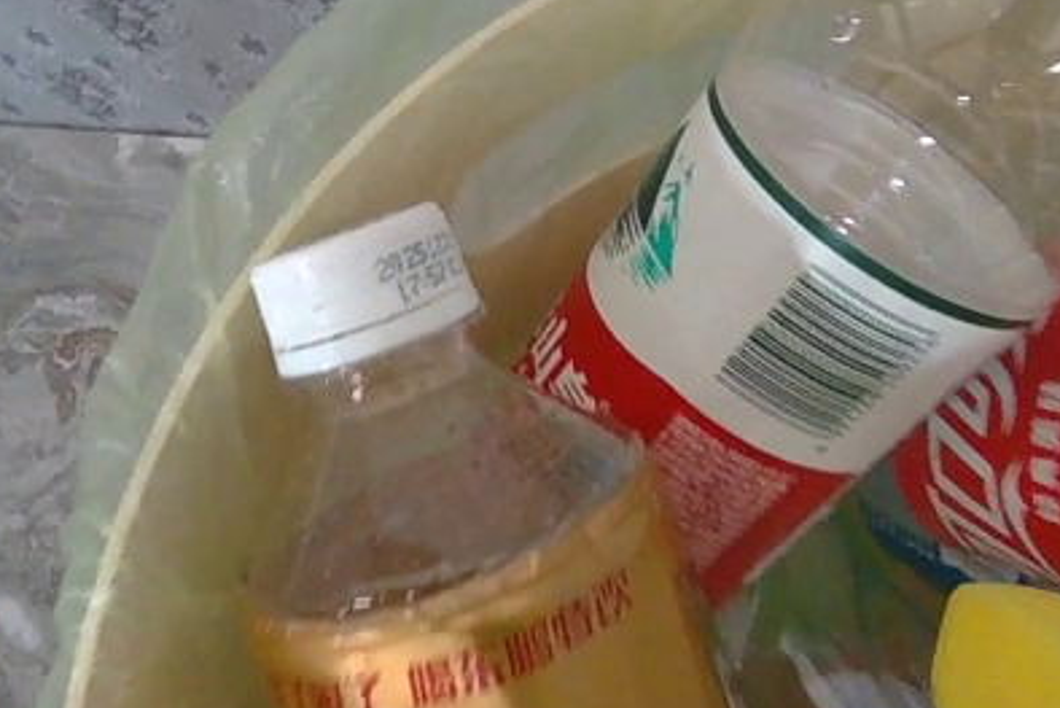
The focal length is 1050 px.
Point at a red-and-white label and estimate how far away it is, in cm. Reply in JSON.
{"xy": [795, 327], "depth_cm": 15.3}
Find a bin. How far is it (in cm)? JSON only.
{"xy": [160, 515], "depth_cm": 14.8}
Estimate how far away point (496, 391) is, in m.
0.16
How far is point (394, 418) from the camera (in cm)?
15.3
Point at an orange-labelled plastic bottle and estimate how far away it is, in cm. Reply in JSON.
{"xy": [469, 620], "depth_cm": 12.9}
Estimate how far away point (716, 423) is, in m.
0.16
